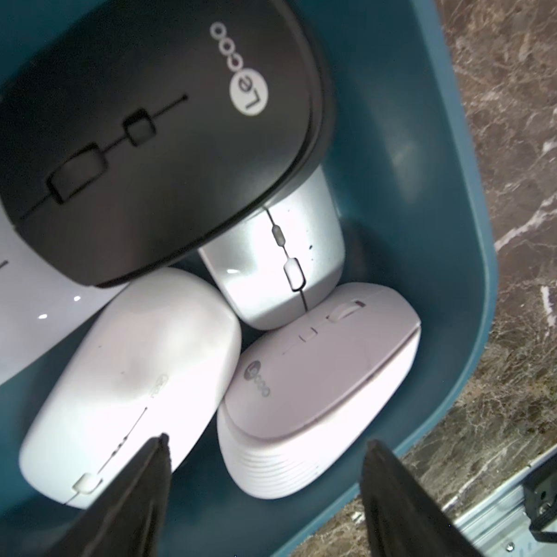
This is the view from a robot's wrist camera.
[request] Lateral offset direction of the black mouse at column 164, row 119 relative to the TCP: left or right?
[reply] left
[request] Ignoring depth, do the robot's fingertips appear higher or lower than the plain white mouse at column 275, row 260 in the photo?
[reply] lower
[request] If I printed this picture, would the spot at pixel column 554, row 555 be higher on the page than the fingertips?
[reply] nope
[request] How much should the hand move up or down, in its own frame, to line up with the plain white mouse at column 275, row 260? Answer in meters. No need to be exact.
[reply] 0.04 up
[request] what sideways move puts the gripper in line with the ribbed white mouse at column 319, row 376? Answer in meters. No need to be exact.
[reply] 0.02 to the right
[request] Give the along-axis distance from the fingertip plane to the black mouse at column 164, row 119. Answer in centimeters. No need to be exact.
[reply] 2
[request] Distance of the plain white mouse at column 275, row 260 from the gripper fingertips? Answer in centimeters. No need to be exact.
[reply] 6
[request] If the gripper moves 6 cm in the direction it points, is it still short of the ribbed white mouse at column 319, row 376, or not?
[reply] nope
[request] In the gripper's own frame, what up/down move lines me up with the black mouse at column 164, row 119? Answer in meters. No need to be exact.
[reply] 0.09 up
